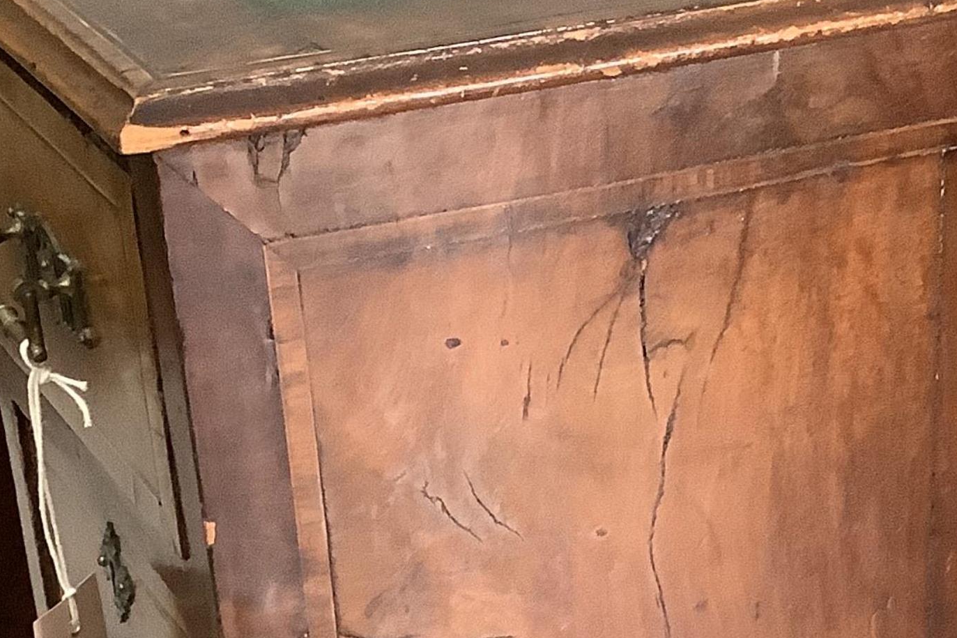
what depth is the walnut desk at
I need it in feet.
4.5 feet.

what depth is the white string on tag at
I need it in feet.
4.6 feet.

